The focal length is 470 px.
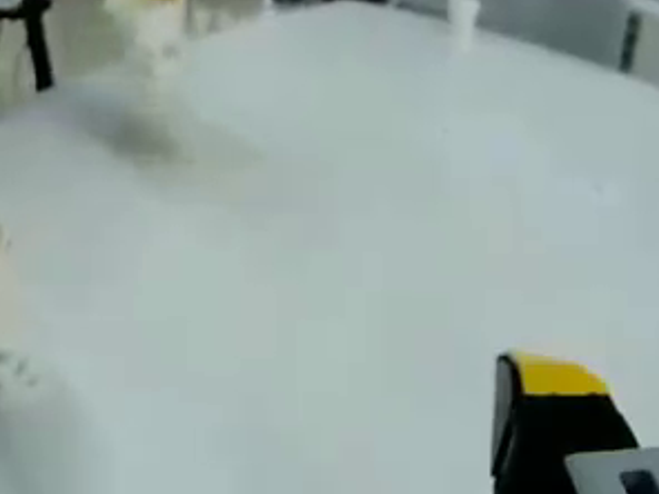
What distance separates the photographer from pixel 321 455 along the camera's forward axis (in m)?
0.24

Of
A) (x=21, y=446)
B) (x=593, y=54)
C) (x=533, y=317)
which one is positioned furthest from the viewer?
(x=593, y=54)

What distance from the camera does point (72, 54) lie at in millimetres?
2928

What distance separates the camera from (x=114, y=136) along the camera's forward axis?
0.49m

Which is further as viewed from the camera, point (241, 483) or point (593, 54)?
point (593, 54)

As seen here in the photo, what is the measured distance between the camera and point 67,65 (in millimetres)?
2767

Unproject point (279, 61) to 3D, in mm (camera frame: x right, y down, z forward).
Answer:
(-76, -305, 729)

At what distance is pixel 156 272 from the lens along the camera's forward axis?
0.34 m

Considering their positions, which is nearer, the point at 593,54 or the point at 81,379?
the point at 81,379

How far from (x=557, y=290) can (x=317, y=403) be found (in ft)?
0.71

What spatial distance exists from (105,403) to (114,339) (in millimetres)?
52

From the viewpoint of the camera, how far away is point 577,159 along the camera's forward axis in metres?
0.53

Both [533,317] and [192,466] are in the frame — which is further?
[533,317]

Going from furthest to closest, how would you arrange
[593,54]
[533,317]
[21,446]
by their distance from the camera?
[593,54] > [533,317] > [21,446]

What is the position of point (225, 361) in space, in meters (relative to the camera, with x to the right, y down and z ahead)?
(-0.061, 0.073, 0.284)

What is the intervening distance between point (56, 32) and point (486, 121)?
4.13 m

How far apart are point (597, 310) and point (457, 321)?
12.8 cm

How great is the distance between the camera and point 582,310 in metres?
0.34

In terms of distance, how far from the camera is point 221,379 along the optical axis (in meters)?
0.27

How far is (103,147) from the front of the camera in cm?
47.2

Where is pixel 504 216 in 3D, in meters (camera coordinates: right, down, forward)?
(0.168, -0.022, 0.428)

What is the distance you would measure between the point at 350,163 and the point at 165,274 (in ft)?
0.76

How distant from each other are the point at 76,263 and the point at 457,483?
1.015ft
